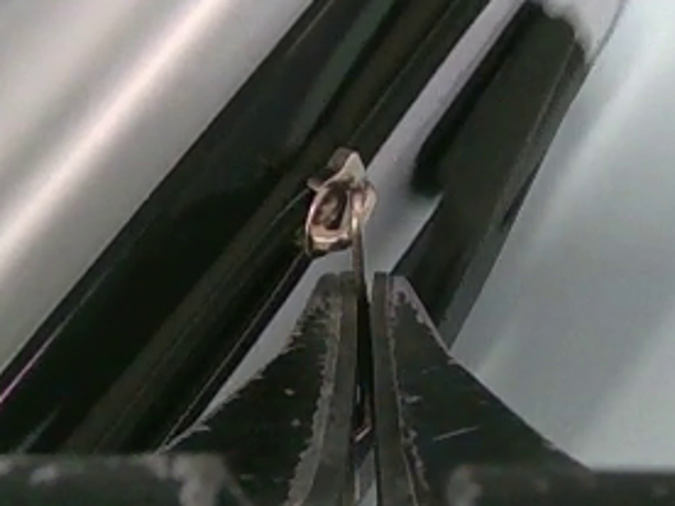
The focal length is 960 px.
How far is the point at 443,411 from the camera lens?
0.308 feet

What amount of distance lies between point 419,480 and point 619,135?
0.21 metres

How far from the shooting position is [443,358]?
0.358 ft

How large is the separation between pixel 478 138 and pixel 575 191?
7.9 cm

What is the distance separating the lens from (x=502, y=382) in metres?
0.25

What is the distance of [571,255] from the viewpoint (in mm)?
255

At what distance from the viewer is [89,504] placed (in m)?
0.04

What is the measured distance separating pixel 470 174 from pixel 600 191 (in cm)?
8.3

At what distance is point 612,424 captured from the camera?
23.8 centimetres

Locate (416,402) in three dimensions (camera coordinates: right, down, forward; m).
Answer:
(0.008, 0.014, 0.096)

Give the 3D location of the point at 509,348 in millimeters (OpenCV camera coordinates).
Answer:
(45, 24, 250)

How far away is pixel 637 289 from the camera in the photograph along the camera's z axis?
0.25 m

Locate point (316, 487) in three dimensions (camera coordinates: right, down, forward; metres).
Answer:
(-0.001, 0.017, 0.073)

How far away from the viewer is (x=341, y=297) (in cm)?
13.5

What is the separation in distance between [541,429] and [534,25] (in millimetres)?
101

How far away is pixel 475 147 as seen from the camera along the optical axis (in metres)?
0.19
